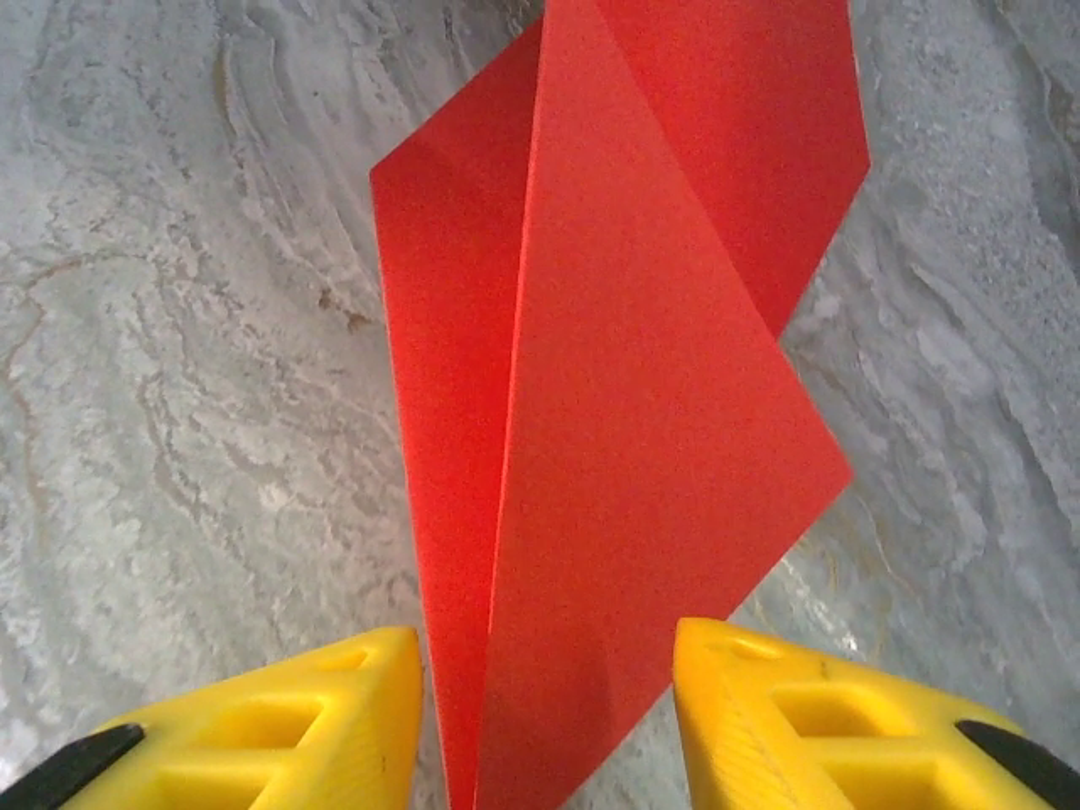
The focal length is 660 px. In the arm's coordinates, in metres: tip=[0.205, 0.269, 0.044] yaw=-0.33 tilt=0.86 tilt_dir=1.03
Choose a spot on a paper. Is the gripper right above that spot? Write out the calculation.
Paper: pixel (626, 388)
Where the gripper would land: (549, 655)
Gap right in the picture: about 0.007 m
Gap up in the picture: about 0.034 m
Picture right, in the arm's axes = (cos(yaw), sin(yaw)) = (cos(-0.33), sin(-0.33)) = (0.946, -0.324)
Picture up, in the arm's axes = (-sin(yaw), cos(yaw)) = (0.324, 0.946)
Move = gap right * picture right + gap up * picture up = 0.007 * (0.946, -0.324) + 0.034 * (0.324, 0.946) = (0.018, 0.030) m
Target = tip + move = (0.205, 0.269) + (0.018, 0.030) = (0.223, 0.299) m
Distance to move = sqrt(0.018^2 + 0.030^2) = 0.035 m
Lined up (within 0.02 m)? 0.035 >= 0.02, so no
